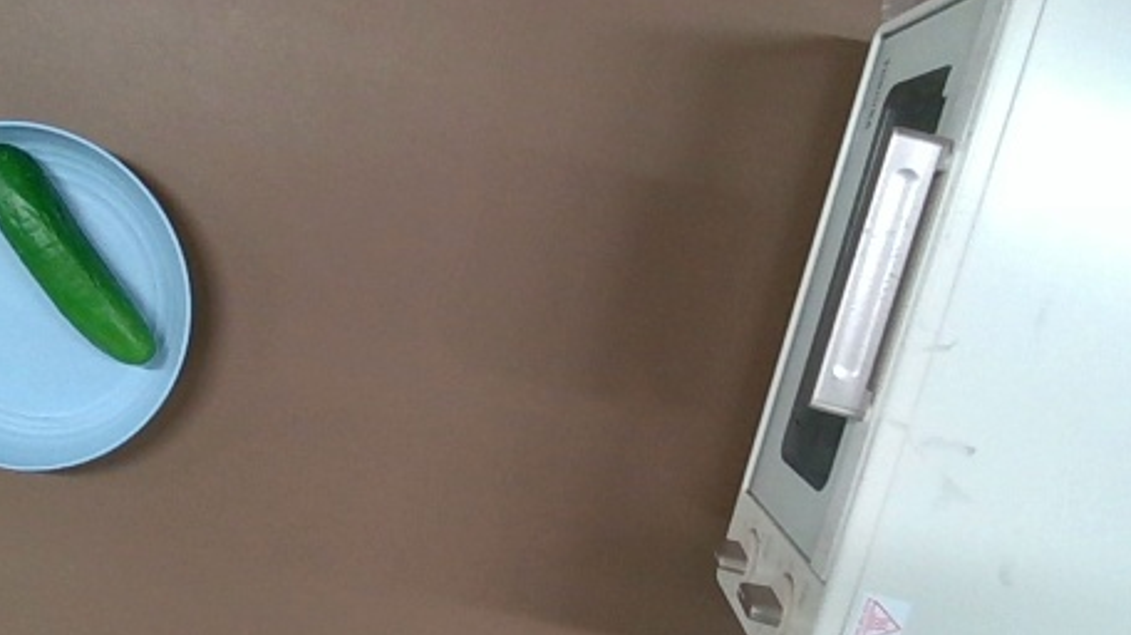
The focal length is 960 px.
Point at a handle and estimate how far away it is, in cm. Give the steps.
Pixel: (916, 155)
Edges: (832, 413), (921, 132)
Size in pixels = sqrt((921 - 832)^2 + (413 - 132)^2) = 295 px
True size ≈ 13.3 cm
Distance from the camera = focal length * true size / size in pixels = 960 * 13.3 / 295 = 43.3 cm
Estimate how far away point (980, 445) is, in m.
0.43
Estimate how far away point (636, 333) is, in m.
0.64
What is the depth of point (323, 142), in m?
0.62
